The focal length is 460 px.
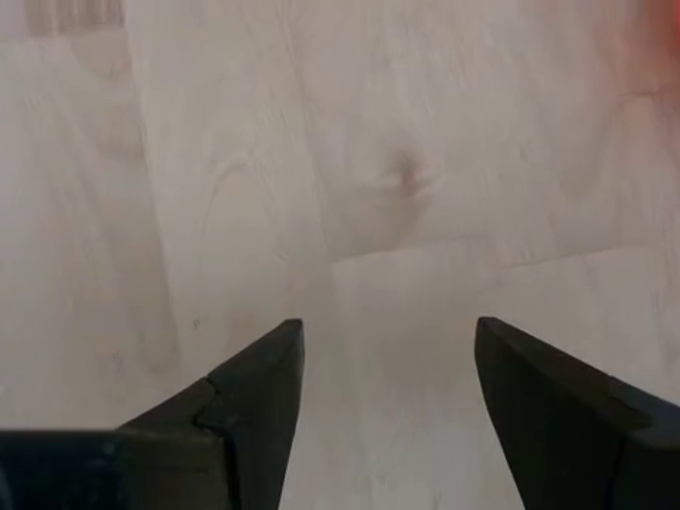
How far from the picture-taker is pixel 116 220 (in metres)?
0.134

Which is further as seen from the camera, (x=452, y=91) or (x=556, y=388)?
(x=452, y=91)

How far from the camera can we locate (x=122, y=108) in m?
0.134

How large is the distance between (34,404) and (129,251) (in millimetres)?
52

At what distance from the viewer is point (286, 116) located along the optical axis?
0.443ft

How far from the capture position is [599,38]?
137 mm

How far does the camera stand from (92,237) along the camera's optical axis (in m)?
0.134

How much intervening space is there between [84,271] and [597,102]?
6.28 inches

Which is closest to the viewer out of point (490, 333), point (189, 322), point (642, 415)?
point (642, 415)

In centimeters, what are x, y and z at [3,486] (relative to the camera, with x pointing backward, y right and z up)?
(-3.7, -2.7, -1.9)

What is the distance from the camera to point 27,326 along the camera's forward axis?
13.3 centimetres

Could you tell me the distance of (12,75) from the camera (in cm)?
13.4

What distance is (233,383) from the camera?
72 millimetres

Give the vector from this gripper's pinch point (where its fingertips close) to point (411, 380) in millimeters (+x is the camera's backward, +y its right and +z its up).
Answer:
(-26, 10, -18)

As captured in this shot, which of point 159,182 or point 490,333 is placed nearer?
point 490,333

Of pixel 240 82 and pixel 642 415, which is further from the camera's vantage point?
pixel 240 82

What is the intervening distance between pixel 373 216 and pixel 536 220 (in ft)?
0.159

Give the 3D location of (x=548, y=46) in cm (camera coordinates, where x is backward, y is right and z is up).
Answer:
(-13.6, 6.3, 6.2)

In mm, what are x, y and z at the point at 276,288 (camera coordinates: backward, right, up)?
(-135, -18, -10)

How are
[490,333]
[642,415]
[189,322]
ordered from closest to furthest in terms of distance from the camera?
1. [642,415]
2. [490,333]
3. [189,322]

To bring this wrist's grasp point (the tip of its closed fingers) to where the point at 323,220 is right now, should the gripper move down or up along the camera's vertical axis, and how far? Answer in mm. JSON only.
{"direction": "up", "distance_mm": 29}

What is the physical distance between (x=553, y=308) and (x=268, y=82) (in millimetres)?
107

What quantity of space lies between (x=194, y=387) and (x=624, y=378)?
4.99 inches

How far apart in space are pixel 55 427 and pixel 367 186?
11.5 centimetres

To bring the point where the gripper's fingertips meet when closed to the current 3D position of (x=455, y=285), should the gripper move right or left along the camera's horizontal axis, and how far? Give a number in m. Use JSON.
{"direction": "right", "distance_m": 0.023}

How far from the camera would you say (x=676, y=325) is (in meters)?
0.136

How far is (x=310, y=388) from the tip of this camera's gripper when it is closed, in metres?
0.038
